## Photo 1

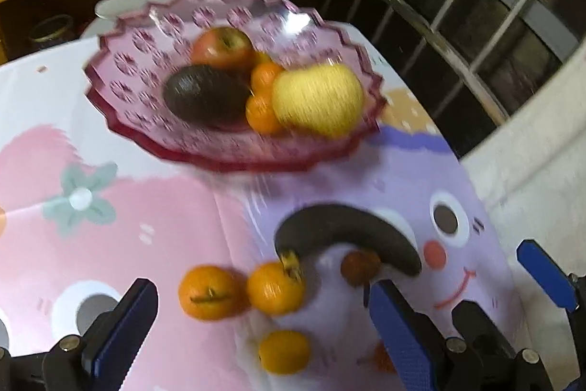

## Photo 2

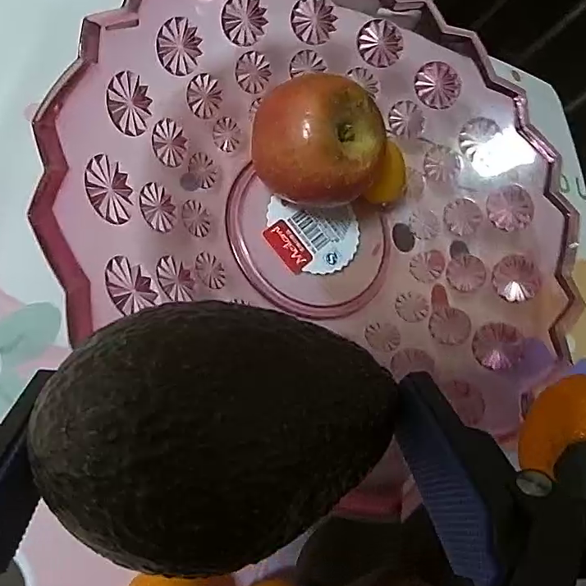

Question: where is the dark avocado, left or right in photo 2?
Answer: Left.

